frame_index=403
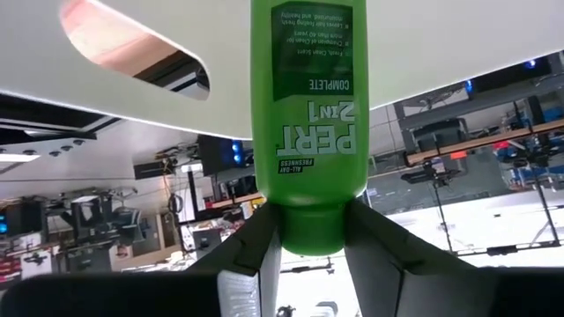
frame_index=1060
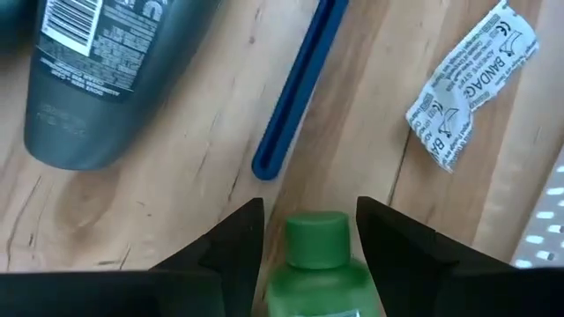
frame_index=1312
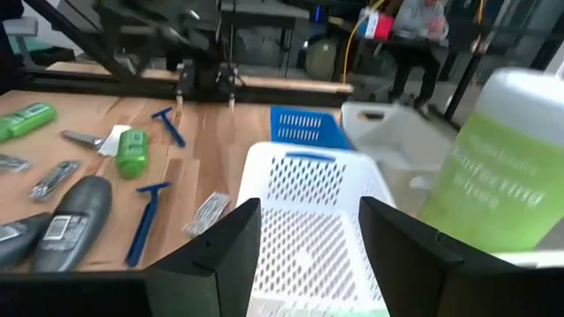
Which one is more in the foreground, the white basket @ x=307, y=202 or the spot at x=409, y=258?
the spot at x=409, y=258
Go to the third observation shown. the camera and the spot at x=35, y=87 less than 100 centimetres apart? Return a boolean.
true
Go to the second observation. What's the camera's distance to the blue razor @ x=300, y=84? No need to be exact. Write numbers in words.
eleven centimetres
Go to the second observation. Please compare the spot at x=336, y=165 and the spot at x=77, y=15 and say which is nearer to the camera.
the spot at x=77, y=15
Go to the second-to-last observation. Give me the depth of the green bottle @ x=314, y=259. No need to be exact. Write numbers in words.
ten centimetres
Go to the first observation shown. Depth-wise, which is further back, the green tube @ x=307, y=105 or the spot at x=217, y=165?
the spot at x=217, y=165
